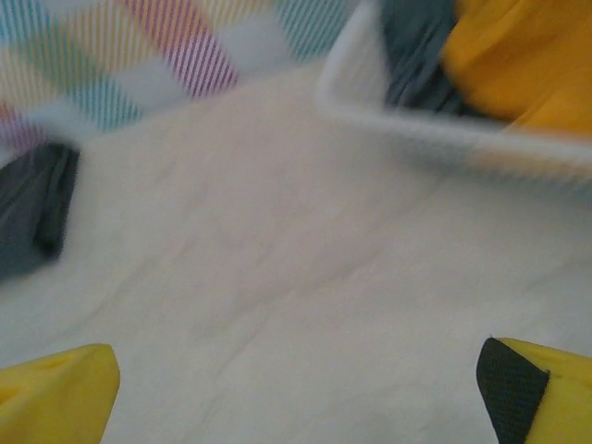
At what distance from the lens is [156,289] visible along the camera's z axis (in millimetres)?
410

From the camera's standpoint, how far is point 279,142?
45.2 cm

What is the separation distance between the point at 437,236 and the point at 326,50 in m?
0.328

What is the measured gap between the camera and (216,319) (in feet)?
1.200

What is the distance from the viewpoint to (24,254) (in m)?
0.466

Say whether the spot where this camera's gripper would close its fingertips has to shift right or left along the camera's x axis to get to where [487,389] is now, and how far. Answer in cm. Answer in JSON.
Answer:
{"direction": "right", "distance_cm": 4.7}

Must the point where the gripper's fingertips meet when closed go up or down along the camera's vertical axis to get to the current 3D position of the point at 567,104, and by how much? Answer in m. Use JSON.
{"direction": "up", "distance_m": 0.115}

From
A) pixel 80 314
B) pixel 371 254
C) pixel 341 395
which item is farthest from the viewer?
pixel 80 314

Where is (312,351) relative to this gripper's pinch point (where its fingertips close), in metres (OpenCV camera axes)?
(0.017, 0.077, 0.226)

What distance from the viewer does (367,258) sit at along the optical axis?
342mm

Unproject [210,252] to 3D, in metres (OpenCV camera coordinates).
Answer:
(-0.091, 0.033, 0.408)

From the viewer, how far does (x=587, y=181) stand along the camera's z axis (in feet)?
0.880

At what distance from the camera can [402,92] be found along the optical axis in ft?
1.180

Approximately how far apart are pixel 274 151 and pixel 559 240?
30.3cm

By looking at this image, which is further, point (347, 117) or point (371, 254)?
point (371, 254)

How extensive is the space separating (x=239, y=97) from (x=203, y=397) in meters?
0.390

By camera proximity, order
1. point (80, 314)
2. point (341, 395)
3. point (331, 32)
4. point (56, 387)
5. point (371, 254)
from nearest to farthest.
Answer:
point (56, 387) → point (341, 395) → point (371, 254) → point (80, 314) → point (331, 32)

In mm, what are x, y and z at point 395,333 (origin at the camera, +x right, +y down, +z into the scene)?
(87, 92, 302)

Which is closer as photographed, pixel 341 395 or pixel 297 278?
pixel 341 395

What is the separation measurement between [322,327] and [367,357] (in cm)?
4.7

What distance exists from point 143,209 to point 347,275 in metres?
0.292

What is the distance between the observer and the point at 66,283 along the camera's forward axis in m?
0.465

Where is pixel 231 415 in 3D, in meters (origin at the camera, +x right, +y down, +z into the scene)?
(-0.052, 0.168, 0.316)

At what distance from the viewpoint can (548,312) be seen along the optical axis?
0.272m

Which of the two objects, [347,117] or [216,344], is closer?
[347,117]

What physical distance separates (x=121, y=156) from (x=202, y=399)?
15.24 inches

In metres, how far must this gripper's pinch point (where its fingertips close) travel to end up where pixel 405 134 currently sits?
0.224
